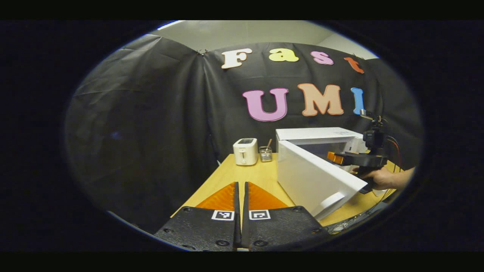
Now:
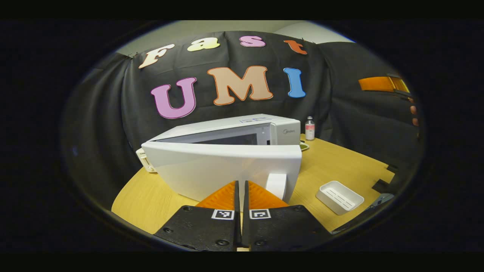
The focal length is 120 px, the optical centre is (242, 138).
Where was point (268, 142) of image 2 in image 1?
[350, 149]
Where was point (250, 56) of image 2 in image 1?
[325, 74]
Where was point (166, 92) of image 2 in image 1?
[259, 97]
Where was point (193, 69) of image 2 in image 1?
[283, 80]
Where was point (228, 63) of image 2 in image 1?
[311, 79]
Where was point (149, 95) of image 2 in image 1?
[239, 97]
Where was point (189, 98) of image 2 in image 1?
[281, 106]
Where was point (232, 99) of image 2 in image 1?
[315, 112]
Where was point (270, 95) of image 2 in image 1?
[341, 111]
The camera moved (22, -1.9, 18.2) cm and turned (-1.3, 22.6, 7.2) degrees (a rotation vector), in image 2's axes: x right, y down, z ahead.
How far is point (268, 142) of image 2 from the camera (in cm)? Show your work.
In image 1: (350, 149)
Lens distortion: too large to triangulate
Depth by eye ≈ 30.9 cm
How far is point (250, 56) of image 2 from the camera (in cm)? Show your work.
In image 1: (325, 74)
Lens distortion: too large to triangulate
Depth by eye ≈ 58.7 cm
